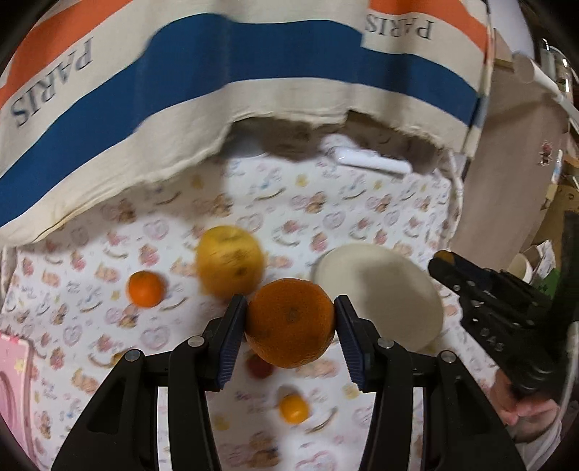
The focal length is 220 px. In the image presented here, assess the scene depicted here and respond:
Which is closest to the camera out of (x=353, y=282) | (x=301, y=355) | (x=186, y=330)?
(x=301, y=355)

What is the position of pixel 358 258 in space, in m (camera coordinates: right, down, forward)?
(0.111, 0.026, 0.340)

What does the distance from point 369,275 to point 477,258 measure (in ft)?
1.004

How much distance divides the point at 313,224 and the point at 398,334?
0.204m

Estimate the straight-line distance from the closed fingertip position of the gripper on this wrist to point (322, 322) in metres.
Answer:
0.034

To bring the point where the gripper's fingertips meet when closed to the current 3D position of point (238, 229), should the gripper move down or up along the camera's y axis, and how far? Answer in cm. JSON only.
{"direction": "up", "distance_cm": 4.9}

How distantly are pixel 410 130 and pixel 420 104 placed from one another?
0.137 feet

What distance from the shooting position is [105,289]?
0.231 metres

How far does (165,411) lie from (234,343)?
158 mm

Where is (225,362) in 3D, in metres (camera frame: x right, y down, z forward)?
(-0.023, 0.045, 0.072)

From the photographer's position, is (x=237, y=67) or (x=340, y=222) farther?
(x=340, y=222)

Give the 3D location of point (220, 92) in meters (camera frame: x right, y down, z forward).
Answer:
(-0.052, -0.114, 0.136)

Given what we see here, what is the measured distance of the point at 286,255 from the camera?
1.121 ft

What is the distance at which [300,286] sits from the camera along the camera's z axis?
11.4 cm

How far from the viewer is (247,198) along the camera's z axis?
0.280 meters

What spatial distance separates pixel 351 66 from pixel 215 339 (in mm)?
248

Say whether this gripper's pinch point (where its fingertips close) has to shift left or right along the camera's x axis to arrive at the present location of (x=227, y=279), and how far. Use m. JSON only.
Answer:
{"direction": "left", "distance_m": 0.065}

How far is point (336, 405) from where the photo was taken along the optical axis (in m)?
0.173

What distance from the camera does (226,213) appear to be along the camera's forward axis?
0.286 m

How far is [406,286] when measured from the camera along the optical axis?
0.312 meters

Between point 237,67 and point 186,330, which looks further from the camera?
point 186,330

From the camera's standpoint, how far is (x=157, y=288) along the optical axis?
22.9 centimetres

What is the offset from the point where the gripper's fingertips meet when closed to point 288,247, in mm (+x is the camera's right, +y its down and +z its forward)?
(1, -25, 214)

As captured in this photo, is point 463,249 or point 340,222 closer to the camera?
point 340,222

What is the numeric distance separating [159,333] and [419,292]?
36.5 centimetres

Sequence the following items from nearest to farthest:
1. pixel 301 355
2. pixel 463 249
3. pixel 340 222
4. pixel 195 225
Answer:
pixel 301 355, pixel 195 225, pixel 340 222, pixel 463 249

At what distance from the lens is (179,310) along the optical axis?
239 millimetres
